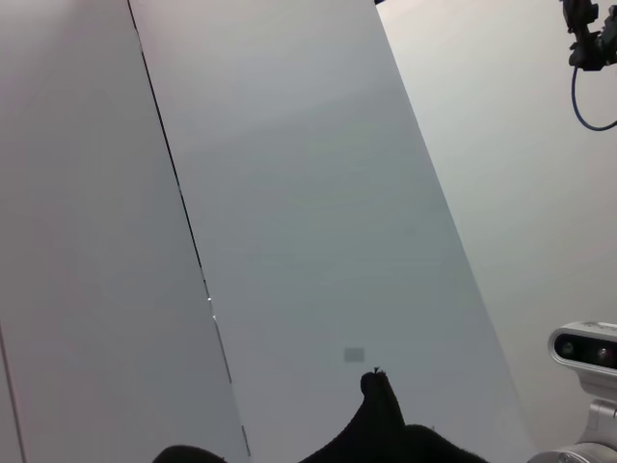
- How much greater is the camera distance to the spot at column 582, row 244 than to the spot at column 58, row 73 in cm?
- ~128.1 cm
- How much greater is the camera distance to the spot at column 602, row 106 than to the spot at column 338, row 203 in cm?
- ~99.8 cm
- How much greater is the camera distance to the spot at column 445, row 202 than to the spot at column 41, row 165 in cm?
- ~16.5 cm
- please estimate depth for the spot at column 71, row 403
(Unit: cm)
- ~61.2 cm
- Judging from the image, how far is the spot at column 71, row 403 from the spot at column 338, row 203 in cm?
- ~47.4 cm
